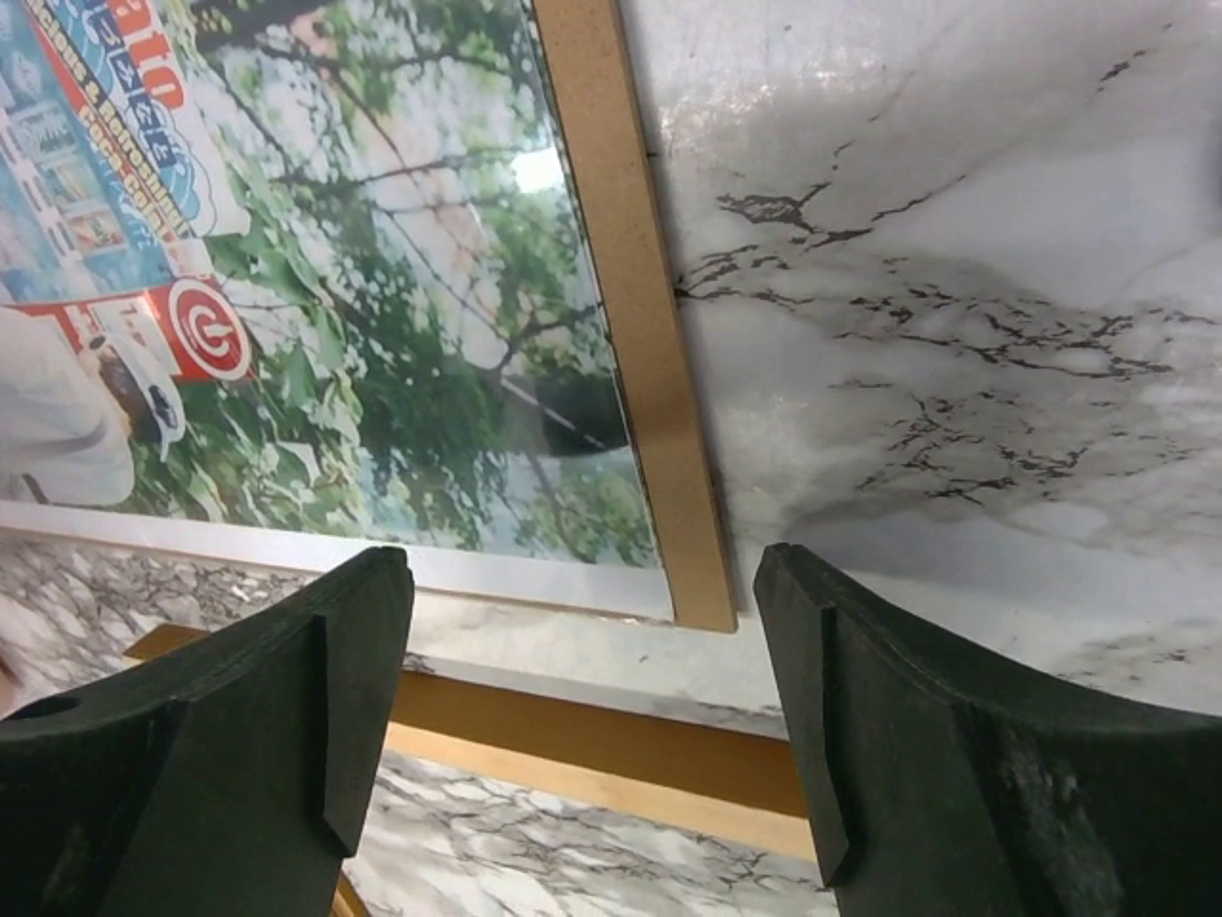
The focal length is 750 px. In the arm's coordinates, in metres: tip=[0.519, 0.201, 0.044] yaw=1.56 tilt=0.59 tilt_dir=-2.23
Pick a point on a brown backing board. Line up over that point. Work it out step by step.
Brown backing board: pixel (583, 29)
Where the gripper would land: (623, 519)
Offset right in the image ≈ -0.005 m
Offset up in the image ≈ 0.092 m
Image right, in the arm's axes = (cos(yaw), sin(yaw)) = (cos(1.56), sin(1.56)) = (0.011, 1.000)
Image up, in the arm's axes = (-sin(yaw), cos(yaw)) = (-1.000, 0.011)
Move = offset right * image right + offset up * image up = -0.005 * (0.011, 1.000) + 0.092 * (-1.000, 0.011) = (-0.092, -0.004) m
Goal = tip + move = (0.519, 0.201) + (-0.092, -0.004) = (0.427, 0.197) m
Length of the move = sqrt((-0.092)^2 + (-0.004)^2) = 0.092 m
Lined up before the move (within 0.02 m)? 0.092 >= 0.02, so no
